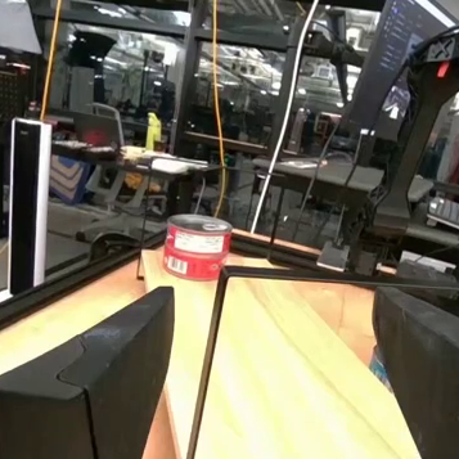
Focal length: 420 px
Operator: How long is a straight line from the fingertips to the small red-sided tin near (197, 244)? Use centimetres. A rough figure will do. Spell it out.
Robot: Forty-one centimetres.
